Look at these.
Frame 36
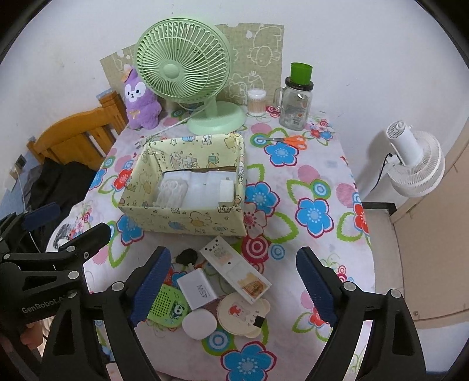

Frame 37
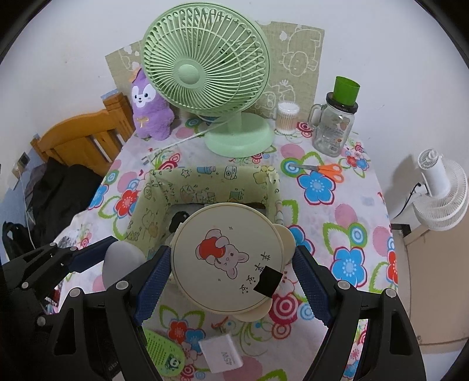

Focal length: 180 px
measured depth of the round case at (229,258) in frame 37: 108 mm
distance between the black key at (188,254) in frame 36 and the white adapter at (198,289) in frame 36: 71 mm
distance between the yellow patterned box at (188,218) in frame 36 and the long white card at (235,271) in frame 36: 105 mm
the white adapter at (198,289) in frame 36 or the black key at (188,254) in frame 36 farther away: the black key
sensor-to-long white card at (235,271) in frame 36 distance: 257 mm
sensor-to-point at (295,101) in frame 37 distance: 415 mm
